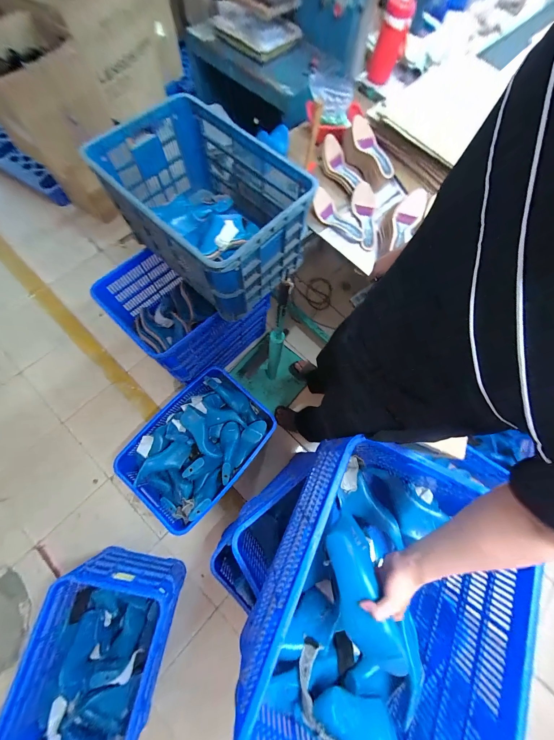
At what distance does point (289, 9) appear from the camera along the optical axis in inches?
43.57

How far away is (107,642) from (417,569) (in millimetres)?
1327

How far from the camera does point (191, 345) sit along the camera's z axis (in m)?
1.000

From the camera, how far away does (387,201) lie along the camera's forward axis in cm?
95.9

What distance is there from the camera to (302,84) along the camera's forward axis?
3.644 feet

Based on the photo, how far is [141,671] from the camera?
1.000 metres

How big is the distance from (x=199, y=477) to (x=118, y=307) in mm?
823

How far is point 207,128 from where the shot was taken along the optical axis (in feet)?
3.049

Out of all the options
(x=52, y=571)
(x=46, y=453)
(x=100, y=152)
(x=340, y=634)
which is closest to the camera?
(x=340, y=634)

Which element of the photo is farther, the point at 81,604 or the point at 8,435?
the point at 8,435

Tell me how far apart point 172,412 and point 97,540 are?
0.766m

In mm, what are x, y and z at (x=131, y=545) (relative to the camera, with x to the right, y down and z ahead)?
(-748, 900, 1300)

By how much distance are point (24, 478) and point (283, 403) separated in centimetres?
144.8

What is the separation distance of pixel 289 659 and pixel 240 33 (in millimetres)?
2243

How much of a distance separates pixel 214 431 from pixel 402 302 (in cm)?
100.8

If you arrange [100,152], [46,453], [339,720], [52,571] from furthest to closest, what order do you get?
[46,453] > [52,571] > [100,152] > [339,720]

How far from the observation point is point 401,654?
447 mm

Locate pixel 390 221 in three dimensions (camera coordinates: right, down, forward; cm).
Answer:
(40.3, -52.9, 90.0)

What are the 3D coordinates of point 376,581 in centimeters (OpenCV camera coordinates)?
(19.1, 40.5, 48.4)

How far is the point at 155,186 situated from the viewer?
3.224ft

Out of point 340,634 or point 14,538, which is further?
point 14,538

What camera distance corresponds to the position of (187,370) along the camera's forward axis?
3.766 feet

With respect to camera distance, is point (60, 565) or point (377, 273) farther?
point (60, 565)
